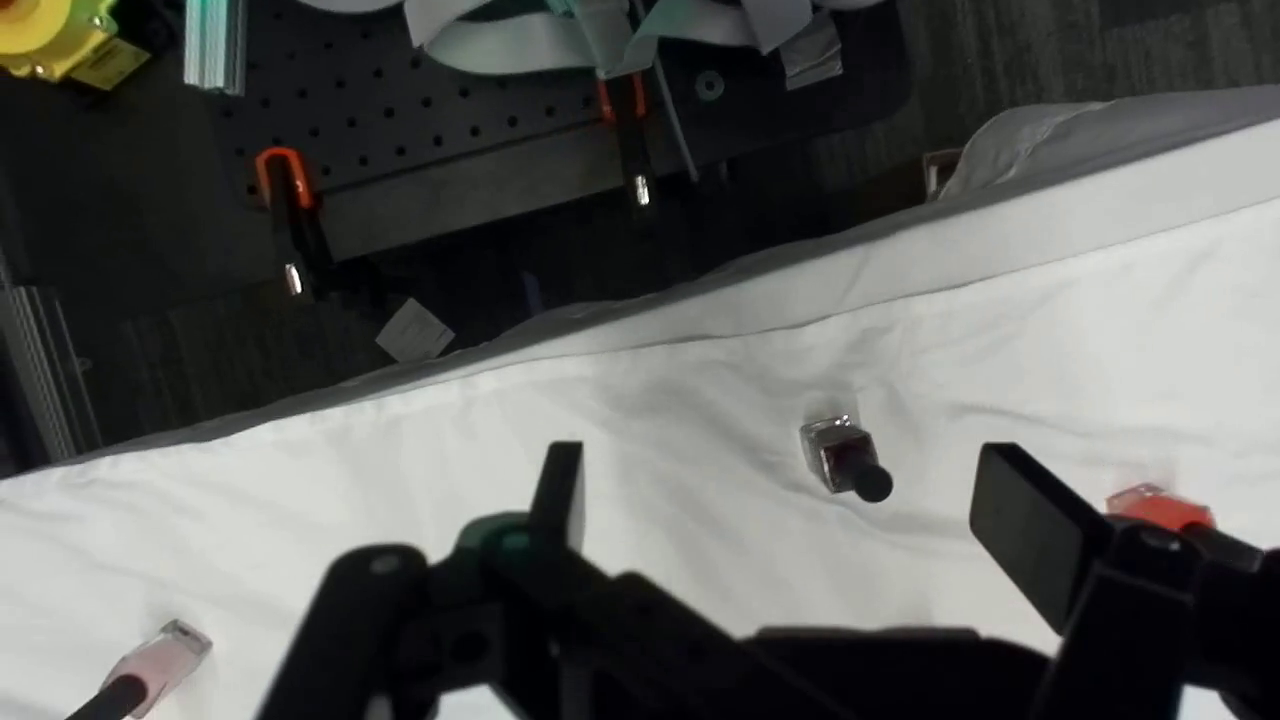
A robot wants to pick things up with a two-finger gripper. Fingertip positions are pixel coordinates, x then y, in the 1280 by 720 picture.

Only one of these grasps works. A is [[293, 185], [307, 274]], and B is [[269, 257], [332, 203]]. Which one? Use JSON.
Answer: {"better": "B", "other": "too_narrow"}

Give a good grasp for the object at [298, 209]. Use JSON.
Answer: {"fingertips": [[268, 220], [327, 218]]}

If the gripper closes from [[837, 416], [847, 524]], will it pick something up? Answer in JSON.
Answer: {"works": true}

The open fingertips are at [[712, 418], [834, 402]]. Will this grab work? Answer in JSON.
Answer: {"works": false, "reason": "misses"}

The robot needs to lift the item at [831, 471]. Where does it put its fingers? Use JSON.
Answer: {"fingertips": [[839, 406], [870, 530]]}

